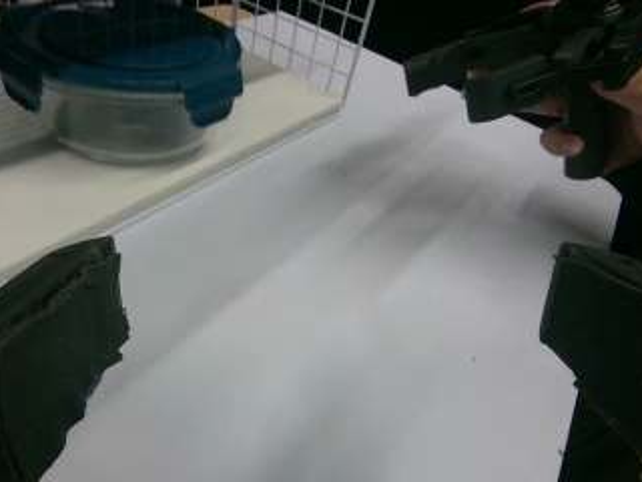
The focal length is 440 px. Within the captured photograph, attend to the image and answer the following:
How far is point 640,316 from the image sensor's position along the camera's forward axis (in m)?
0.073

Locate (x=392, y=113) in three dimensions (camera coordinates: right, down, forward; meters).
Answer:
(0.076, -0.137, 0.474)

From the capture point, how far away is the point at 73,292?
7.2 centimetres

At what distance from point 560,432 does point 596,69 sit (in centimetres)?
18.6

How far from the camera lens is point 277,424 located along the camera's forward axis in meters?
0.199

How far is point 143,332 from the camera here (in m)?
0.214

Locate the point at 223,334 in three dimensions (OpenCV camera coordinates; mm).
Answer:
(-52, 49, 226)

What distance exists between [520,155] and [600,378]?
1.438 feet

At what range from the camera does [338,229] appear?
0.312m

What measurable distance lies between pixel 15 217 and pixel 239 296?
13.2 centimetres

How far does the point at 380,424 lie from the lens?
213mm

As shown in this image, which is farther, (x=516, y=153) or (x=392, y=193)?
(x=516, y=153)

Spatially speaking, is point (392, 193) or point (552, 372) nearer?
point (552, 372)

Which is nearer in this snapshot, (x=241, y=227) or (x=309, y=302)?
(x=309, y=302)

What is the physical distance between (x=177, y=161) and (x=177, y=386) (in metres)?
0.164

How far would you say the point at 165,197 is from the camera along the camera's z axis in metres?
0.283

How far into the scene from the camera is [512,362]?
0.864 feet

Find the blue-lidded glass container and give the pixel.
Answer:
(119,83)
